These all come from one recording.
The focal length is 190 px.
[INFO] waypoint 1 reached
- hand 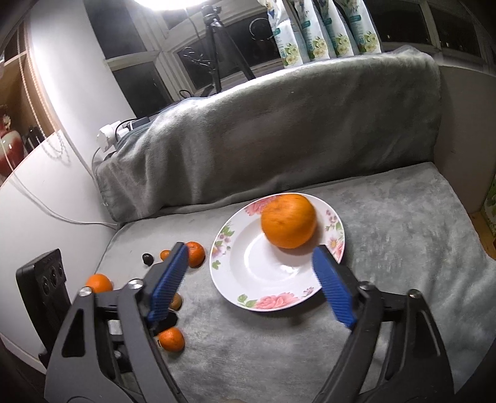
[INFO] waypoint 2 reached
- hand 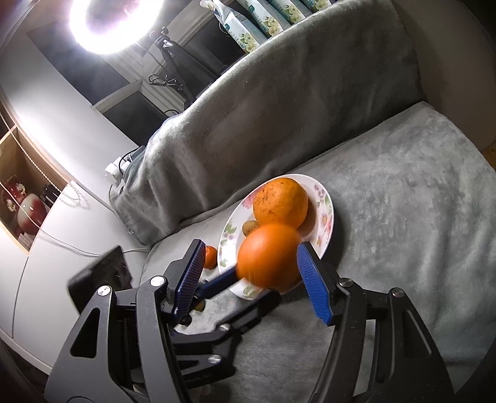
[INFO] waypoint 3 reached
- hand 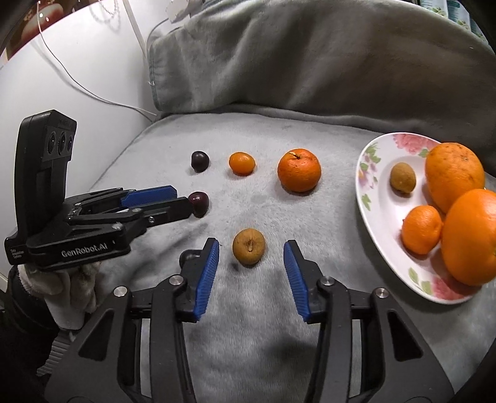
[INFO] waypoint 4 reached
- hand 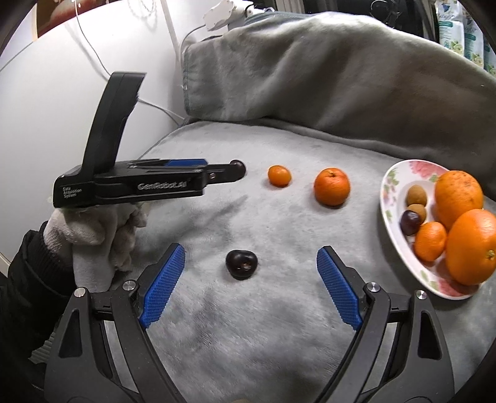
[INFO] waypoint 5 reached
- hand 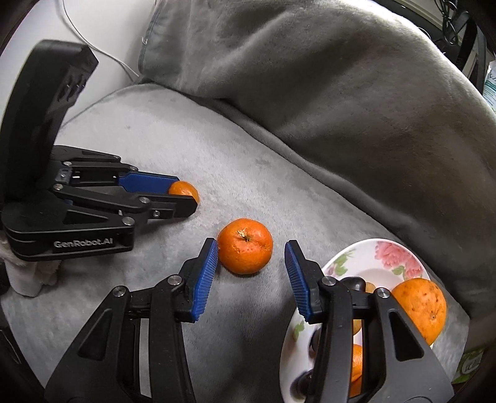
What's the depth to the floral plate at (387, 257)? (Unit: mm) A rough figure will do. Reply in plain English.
The camera is 136 millimetres from the floral plate at (387, 257).
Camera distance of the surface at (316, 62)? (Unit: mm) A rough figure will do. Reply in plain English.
Roughly 140 millimetres.
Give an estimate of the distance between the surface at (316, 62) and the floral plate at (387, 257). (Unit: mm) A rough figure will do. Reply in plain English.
It's about 195 millimetres.
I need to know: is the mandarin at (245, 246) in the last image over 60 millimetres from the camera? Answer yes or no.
Yes
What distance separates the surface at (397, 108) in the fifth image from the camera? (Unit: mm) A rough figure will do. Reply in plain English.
The depth is 112 millimetres.
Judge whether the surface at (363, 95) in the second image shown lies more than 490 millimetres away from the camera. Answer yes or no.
No
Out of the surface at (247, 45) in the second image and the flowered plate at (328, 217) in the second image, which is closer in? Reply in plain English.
That would be the flowered plate at (328, 217) in the second image.
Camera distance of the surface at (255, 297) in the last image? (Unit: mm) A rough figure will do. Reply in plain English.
The depth is 130 millimetres.
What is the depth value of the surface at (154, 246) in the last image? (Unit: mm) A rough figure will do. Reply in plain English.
Approximately 140 millimetres.
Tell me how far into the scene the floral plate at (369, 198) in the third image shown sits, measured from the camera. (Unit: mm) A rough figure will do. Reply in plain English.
Roughly 126 millimetres.
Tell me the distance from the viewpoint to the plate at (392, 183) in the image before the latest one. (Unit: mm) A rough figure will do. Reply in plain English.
Estimated at 165 millimetres.
